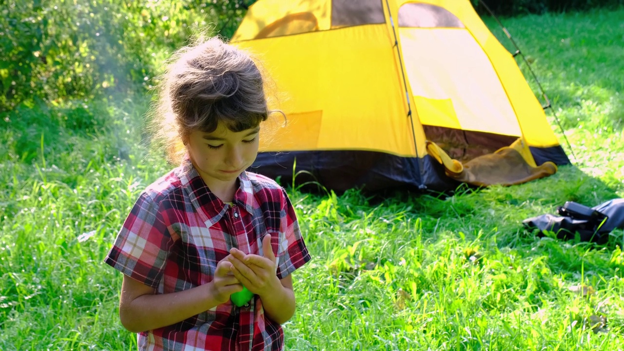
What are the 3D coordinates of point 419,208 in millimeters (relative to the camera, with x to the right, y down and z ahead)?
(643, 197, 3750)

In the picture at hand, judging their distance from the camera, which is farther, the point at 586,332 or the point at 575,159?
the point at 575,159

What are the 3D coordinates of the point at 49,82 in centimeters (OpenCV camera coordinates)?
(-242, -86, 579)

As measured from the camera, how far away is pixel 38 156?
14.1 ft

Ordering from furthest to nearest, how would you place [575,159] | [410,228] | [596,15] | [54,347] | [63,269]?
[596,15] → [575,159] → [410,228] → [63,269] → [54,347]

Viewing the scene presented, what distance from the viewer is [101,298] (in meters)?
2.55

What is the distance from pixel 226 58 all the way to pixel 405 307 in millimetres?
1448

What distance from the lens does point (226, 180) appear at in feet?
4.61

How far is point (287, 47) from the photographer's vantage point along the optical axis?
425 centimetres

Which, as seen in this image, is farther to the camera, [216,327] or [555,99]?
[555,99]

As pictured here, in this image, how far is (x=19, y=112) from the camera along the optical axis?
5.30 metres

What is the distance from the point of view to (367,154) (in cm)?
389

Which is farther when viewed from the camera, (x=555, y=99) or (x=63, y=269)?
(x=555, y=99)

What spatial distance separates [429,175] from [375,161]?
34cm

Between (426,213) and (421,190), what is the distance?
0.20 m

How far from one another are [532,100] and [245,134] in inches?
142

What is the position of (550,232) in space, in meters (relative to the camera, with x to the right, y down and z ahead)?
(1.21, 0.29, 3.19)

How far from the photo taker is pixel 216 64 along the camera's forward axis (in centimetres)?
138

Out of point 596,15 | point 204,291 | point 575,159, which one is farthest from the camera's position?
point 596,15

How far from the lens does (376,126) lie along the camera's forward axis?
12.9ft

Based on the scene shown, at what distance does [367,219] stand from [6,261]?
5.69 ft

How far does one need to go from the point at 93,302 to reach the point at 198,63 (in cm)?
146

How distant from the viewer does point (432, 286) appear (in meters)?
2.59
